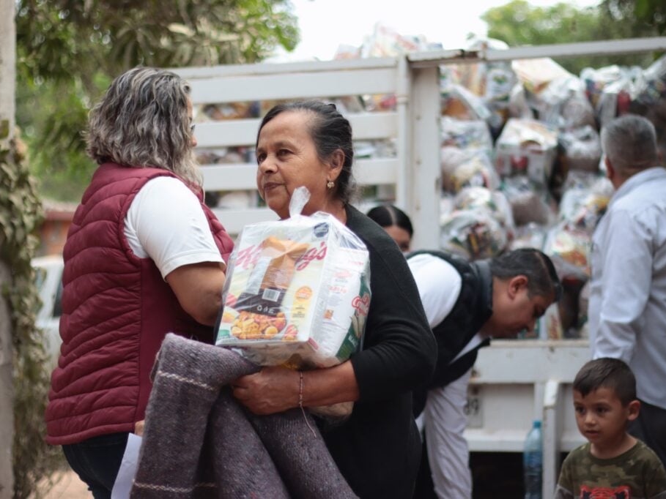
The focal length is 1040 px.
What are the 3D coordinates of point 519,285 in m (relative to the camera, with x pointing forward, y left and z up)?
(3.63, -0.65, -0.13)

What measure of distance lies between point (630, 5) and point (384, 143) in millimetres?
3172

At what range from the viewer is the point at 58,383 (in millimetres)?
2606

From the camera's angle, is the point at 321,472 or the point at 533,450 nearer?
the point at 321,472

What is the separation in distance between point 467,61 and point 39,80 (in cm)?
485

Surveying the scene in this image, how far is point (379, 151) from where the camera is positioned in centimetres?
543

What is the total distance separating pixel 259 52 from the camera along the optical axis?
893 centimetres

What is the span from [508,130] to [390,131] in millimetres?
1517

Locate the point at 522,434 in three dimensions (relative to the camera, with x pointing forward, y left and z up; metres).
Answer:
(5.03, -0.91, -0.89)

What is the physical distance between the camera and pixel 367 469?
2.30 m

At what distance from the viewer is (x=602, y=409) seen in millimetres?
3860

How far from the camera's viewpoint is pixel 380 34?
6.34 m

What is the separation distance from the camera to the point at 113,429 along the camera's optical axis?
245 centimetres

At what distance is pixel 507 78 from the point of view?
6994 mm

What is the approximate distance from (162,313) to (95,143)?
20.6 inches

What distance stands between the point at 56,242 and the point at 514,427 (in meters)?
23.7

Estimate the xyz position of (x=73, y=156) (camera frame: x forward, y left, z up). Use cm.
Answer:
(915, 228, 82)

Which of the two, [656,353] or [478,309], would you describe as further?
[656,353]

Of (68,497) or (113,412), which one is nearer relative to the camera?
(113,412)

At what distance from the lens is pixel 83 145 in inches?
343

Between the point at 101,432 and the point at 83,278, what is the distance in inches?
15.3

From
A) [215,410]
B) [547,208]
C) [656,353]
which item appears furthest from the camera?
[547,208]

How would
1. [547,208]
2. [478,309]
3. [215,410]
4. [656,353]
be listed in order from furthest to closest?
[547,208]
[656,353]
[478,309]
[215,410]
